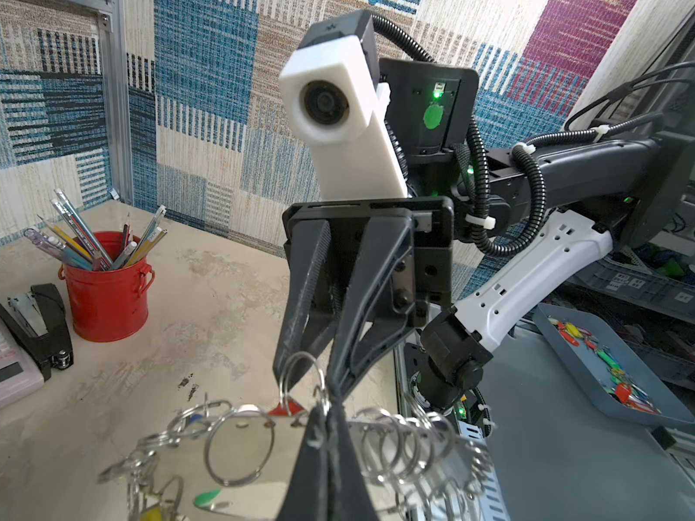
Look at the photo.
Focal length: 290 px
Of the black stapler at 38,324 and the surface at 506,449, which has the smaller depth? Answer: the black stapler at 38,324
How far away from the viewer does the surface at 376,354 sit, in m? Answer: 0.146 m
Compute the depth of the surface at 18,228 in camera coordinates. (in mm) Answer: 492 mm
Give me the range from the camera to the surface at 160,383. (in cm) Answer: 37.0 cm
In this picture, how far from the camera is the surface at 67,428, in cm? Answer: 29.8 cm
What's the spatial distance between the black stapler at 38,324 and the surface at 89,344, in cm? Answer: 6.1 cm
